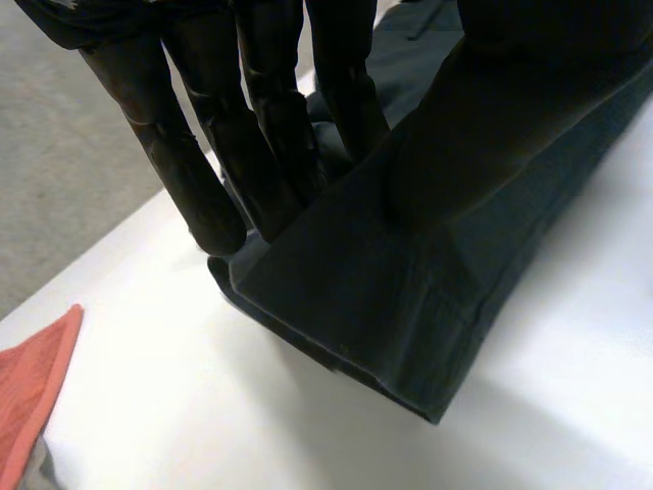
Of the spot at pixel (333, 421) and the spot at pixel (597, 449), the one farther from the camera is the spot at pixel (333, 421).
The distance of the spot at pixel (597, 449) from the spot at pixel (236, 327) is about 21.6 centimetres.
Relative to the camera, the spot at pixel (548, 283) sits at a depth of 19.3 centimetres.
The scene depth at the spot at pixel (630, 385) is 14.7 centimetres.
From the lens, the spot at pixel (531, 369) is about 16.8 centimetres away.
The spot at pixel (528, 289) is at a depth of 19.5 centimetres.
The spot at pixel (236, 327) sits 28.4 centimetres from the camera.
